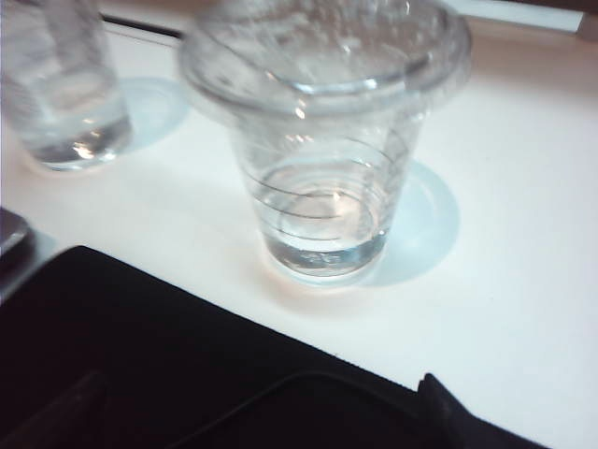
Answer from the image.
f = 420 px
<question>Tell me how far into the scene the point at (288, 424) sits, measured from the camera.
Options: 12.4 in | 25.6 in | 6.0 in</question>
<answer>6.0 in</answer>
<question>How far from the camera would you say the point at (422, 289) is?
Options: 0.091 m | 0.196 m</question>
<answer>0.196 m</answer>
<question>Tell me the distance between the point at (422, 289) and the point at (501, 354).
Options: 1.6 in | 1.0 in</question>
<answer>1.6 in</answer>
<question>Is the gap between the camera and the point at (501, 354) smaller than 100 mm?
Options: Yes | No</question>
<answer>No</answer>
